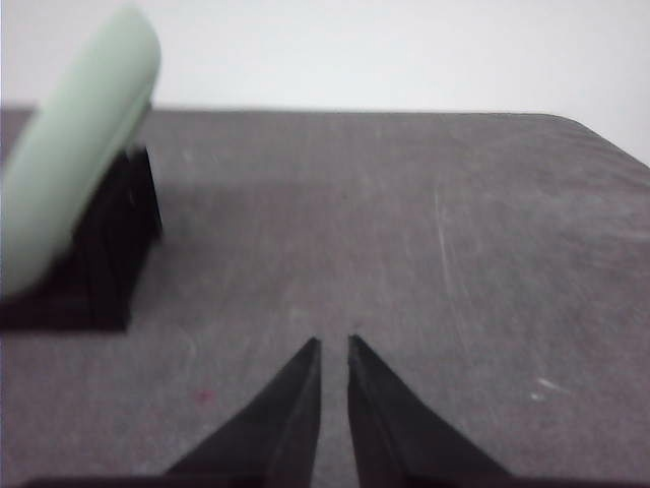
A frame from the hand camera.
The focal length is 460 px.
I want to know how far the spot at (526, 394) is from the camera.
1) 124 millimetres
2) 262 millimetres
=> 2)
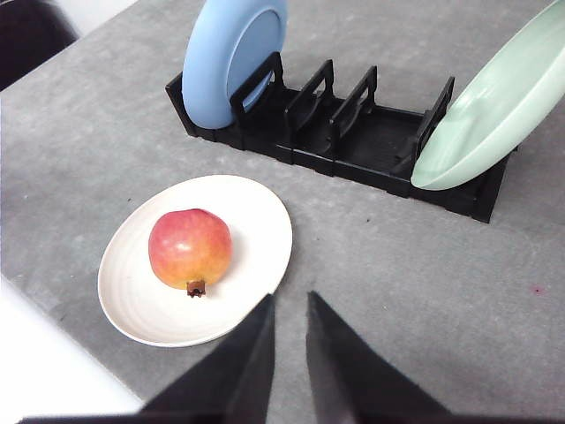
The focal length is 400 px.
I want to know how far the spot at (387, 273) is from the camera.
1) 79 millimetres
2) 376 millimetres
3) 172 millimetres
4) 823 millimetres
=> 2)
